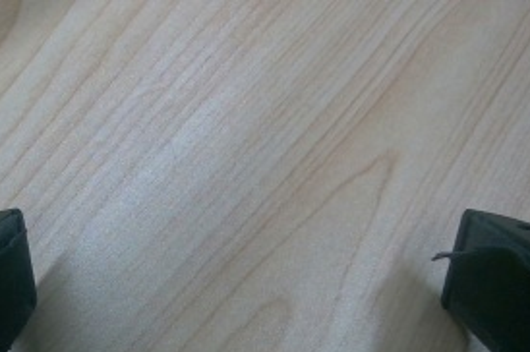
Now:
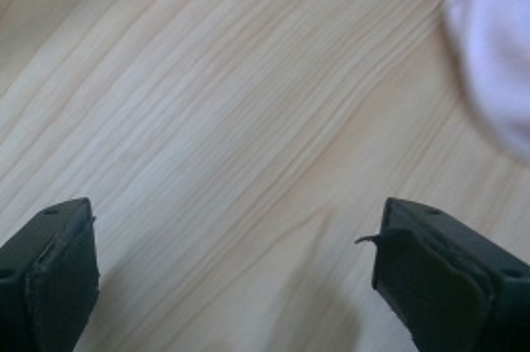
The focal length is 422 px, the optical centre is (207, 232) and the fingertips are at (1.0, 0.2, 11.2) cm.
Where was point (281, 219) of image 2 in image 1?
[339, 168]
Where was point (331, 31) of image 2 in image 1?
out of view
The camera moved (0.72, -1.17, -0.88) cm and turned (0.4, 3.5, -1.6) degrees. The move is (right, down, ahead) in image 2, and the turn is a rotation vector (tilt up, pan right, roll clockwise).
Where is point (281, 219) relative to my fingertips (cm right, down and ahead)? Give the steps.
Same point in image 1: (339, 168)
Lens distortion: small
Corrected for the turn = (339, 168) rotated by (-0.4, -3.5, 1.6) degrees = (313, 175)
Disparity in y = 175 - 219 = -44 px
Pixels from centre = 175 - 232 = -57 px
Depth = (focal length * move down - pixels from centre * move ahead) / disparity = (422 * (-1.17) - (-57) * (-0.88)) / (-44) = (-493.74 - 50.16) / (-44) = -543.9 / (-44) = 12.4 cm
Right of the camera = (x - centre x) * depth / focal length = (281 - 207) * 12.4 / 422 = 2.2 cm
Down from the camera = (y - centre y) * depth / focal length = (219 - 232) * 12.4 / 422 = -0.4 cm
Offset = (right, down, depth) - fingertips = (2.2, -0.4, 12.4) - (1.0, 0.2, 11.2) = (1.2, -0.6, 1.2) cm
Would the fingertips close on that exact spot? maybe
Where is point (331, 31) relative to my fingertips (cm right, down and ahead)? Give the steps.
Same point in image 1: out of view, so can't triangulate
Depth ~ 15.1 cm
Right of the camera = (x - centre x) * depth / focal length = (331 - 207) * 15.1 / 422 = 4.4 cm
Down from the camera = (y - centre y) * depth / focal length = (31 - 232) * 15.1 / 422 = -7.2 cm
Offset = (right, down, depth) - fingertips = (4.4, -7.2, 15.1) - (1.0, 0.2, 11.2) = (3.4, -7.4, 3.9) cm
Would the fingertips close on that exact spot? no
